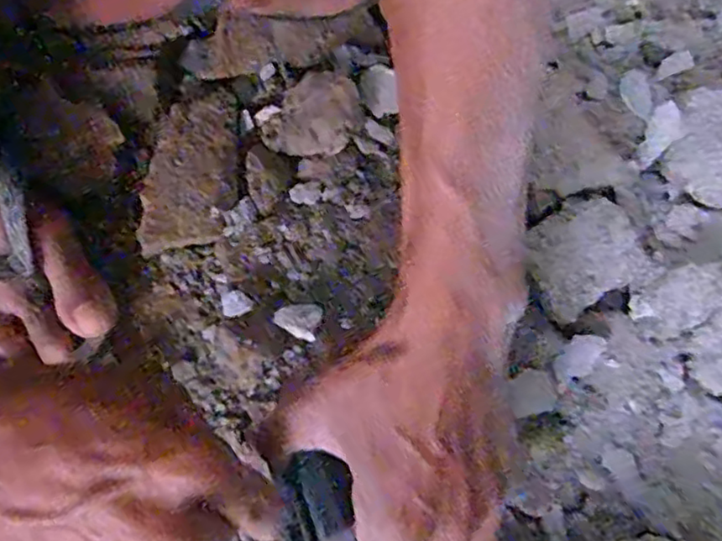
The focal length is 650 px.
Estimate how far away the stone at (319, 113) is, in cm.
42.8
